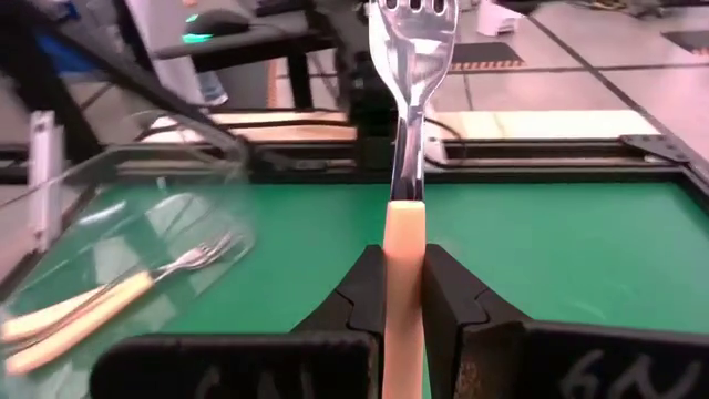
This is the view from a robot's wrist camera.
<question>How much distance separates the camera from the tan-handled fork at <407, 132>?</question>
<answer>Looks like 10.4 cm.</answer>
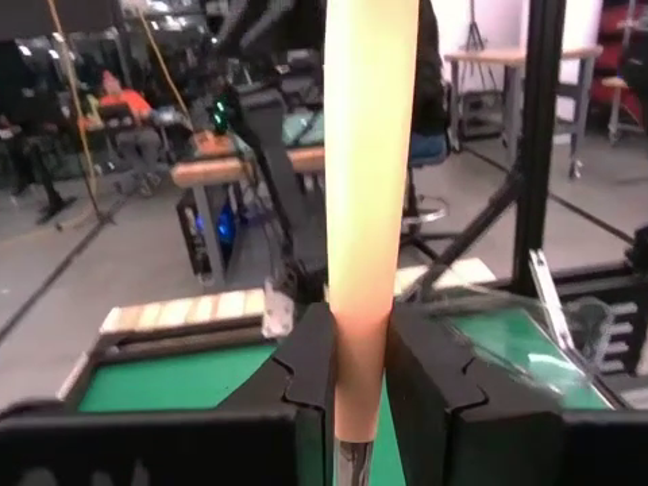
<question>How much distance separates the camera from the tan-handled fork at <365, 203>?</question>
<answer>Looks like 8.0 cm.</answer>
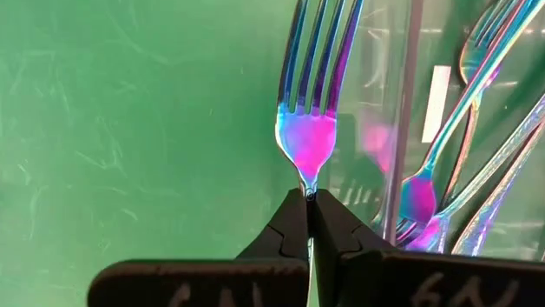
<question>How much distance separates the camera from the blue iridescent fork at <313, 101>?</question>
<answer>Looks like 11.3 cm.</answer>
